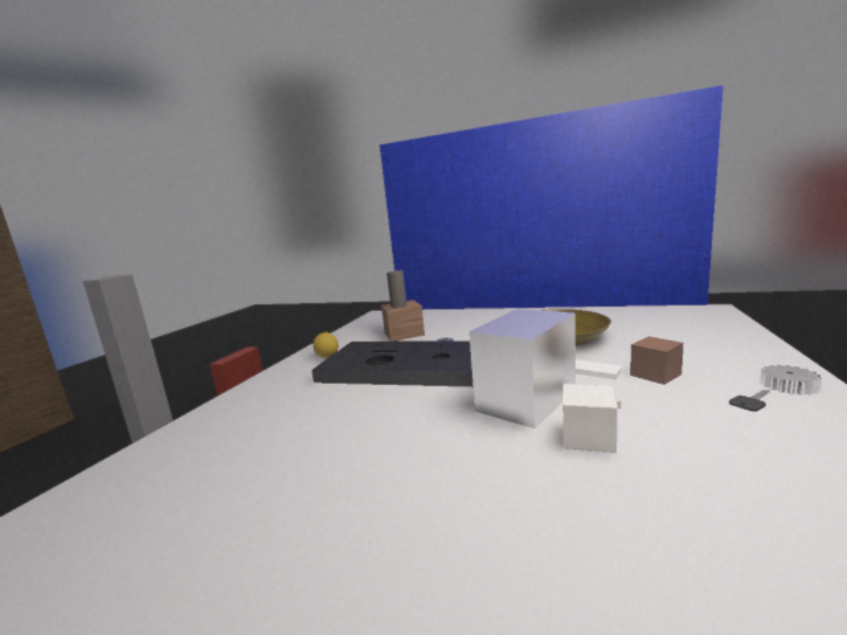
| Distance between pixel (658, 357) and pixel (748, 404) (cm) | 8.7 cm |
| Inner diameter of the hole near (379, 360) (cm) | 4.0 cm |
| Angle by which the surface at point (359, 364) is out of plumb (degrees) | 89° |
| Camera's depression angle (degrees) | 14° |
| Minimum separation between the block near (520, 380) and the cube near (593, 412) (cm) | 1.9 cm |
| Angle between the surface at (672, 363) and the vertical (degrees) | 0° |
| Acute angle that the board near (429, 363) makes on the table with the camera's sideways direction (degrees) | 16° |
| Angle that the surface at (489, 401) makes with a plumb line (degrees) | 0° |
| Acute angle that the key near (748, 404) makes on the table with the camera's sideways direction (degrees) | 29° |
